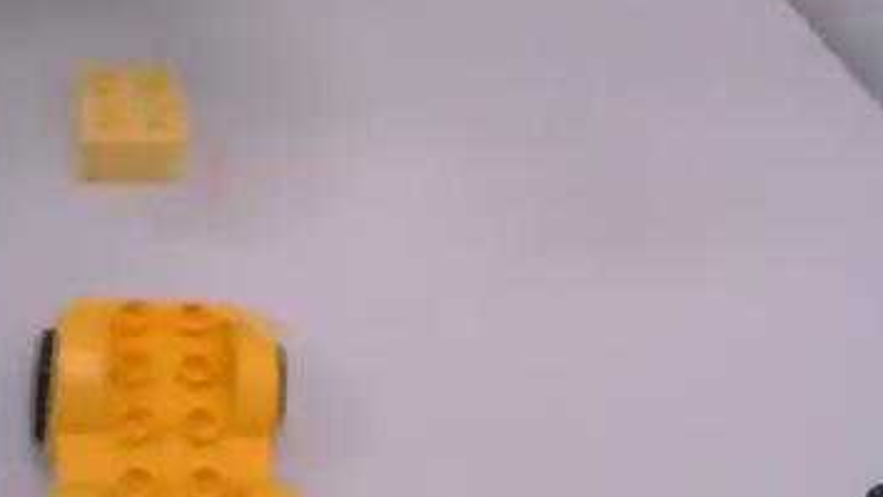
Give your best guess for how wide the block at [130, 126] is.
approximately 3.4 cm
